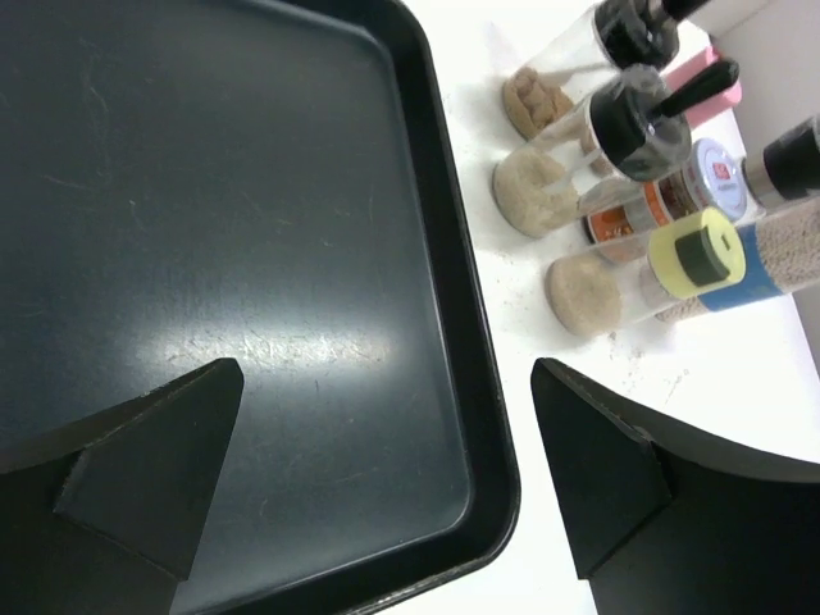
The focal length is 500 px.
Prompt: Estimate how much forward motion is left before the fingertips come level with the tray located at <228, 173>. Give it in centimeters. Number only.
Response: 13.1

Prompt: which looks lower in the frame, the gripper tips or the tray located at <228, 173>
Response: the gripper tips

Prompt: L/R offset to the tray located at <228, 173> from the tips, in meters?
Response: left: 0.081

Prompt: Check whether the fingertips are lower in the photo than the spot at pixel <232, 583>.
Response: no

